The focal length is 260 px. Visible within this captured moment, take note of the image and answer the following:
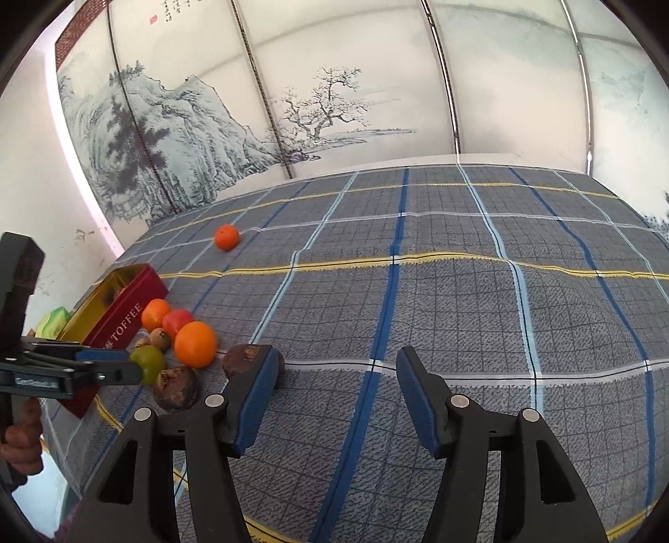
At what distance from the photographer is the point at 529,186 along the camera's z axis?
0.298 meters

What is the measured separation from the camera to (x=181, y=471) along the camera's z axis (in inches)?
4.51

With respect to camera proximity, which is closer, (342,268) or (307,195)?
(342,268)

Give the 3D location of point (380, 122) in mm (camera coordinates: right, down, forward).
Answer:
(118, -422, 575)

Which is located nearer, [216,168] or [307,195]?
[307,195]

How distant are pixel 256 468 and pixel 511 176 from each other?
502 mm

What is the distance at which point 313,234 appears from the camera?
31.8cm

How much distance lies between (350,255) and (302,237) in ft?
0.296

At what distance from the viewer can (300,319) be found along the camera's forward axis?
0.678ft

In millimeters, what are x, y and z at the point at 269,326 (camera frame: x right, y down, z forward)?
(-55, 37, 208)

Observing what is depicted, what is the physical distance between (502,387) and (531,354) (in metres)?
0.033

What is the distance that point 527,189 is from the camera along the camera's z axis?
29.3 cm

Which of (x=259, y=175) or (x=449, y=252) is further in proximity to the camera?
(x=259, y=175)

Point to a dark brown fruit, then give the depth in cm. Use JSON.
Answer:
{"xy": [240, 359], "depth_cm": 15.1}

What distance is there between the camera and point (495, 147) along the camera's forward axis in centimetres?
52.6

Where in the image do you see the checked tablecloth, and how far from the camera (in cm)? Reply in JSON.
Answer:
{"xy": [459, 300], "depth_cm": 17.7}

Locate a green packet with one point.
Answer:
(52, 321)

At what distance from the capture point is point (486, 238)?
0.225 m

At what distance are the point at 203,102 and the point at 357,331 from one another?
82.8 centimetres

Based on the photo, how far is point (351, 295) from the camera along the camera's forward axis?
0.695 feet
